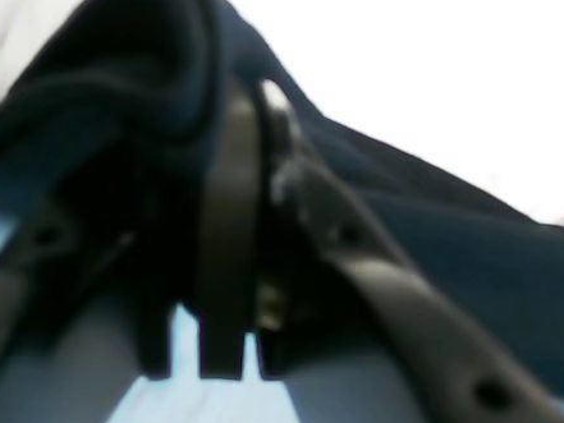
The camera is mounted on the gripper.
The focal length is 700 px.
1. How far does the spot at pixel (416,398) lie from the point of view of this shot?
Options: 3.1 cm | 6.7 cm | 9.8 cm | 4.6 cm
6.7 cm
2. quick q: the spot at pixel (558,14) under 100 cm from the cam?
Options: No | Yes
Yes
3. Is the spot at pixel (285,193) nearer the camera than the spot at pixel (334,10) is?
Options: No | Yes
Yes
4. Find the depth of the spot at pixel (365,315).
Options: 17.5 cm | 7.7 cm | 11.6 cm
7.7 cm
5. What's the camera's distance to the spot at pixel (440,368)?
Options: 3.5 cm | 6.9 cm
6.9 cm
